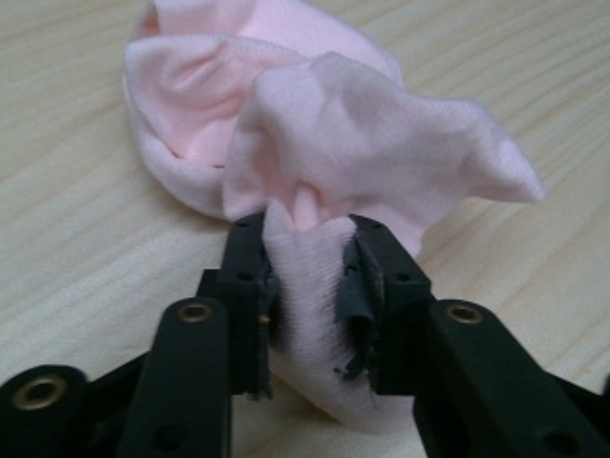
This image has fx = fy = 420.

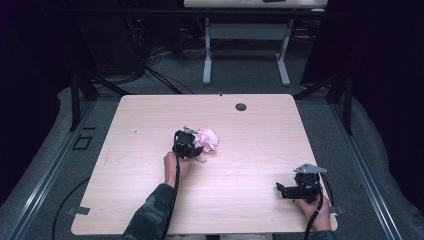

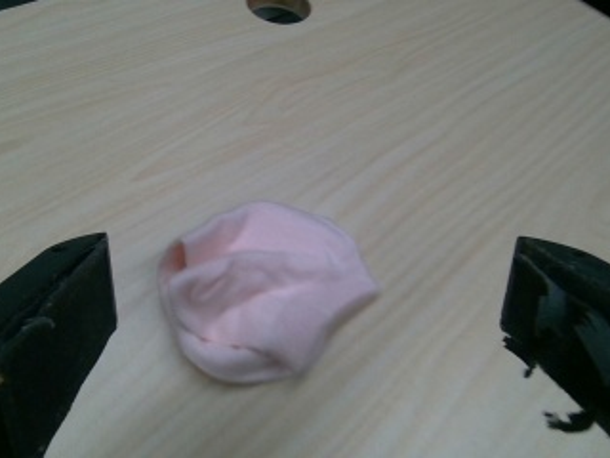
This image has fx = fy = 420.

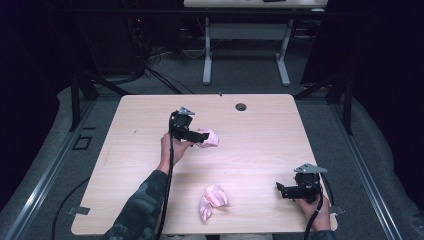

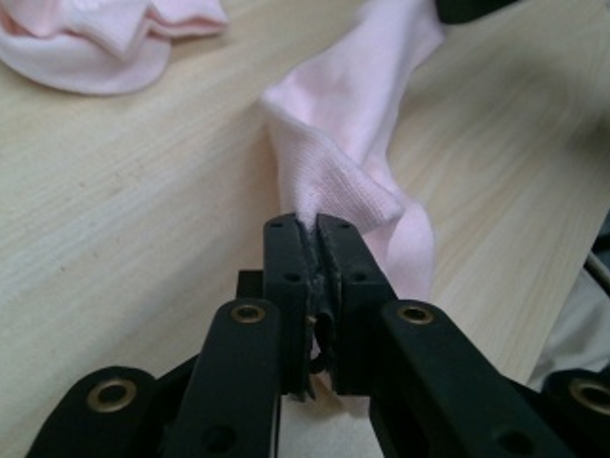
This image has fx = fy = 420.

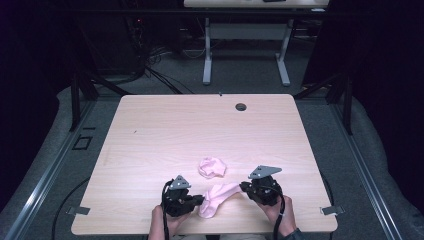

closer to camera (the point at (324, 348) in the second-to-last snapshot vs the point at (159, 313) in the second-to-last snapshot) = point at (324, 348) in the second-to-last snapshot
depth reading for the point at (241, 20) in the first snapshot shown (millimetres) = 134
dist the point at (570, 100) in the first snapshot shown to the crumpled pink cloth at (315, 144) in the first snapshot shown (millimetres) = 136
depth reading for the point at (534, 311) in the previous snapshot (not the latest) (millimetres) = 175
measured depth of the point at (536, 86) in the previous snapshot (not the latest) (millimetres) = 253
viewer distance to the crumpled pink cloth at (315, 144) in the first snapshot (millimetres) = 92
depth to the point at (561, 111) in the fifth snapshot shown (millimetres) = 250
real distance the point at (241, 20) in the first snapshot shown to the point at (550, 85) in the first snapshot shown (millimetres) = 128
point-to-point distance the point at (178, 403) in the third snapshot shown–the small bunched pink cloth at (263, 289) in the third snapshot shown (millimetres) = 56
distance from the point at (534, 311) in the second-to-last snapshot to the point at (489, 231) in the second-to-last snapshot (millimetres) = 37
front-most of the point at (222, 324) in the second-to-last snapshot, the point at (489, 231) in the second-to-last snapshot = point at (222, 324) in the second-to-last snapshot
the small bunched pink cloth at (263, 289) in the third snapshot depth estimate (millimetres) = 171
